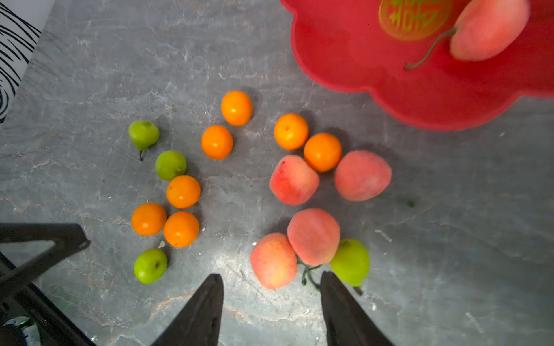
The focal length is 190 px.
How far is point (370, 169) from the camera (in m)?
0.149
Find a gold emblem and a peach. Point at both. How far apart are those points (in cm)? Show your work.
Gold emblem: at (410, 19), depth ≈ 18.5 cm
Peach: at (272, 256), depth ≈ 15.9 cm
Offset across the image ≈ 24.0 cm
Depth offset = 18.5 − 15.9 = 2.6 cm
Straight-line distance = √(offset across the image² + depth offset²) = √(24.0² + 2.6²) = 24.1 cm
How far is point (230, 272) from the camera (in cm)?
20.1
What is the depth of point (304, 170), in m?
0.161
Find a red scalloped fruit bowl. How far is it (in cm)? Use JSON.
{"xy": [353, 48], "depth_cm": 19.5}
